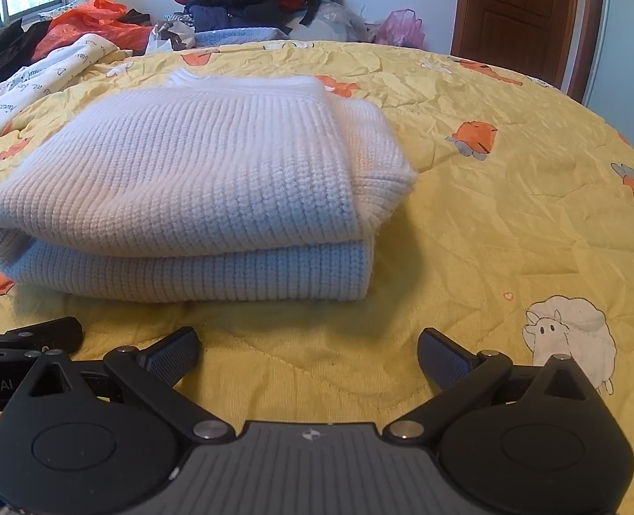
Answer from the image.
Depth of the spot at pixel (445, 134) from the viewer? 29.5 centimetres
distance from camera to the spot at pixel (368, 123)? 19.4 centimetres
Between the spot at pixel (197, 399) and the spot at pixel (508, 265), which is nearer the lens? the spot at pixel (197, 399)
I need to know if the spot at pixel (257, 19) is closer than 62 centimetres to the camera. nope
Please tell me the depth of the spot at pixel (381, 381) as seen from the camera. 13.1 centimetres
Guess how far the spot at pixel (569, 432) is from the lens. 4.6 centimetres
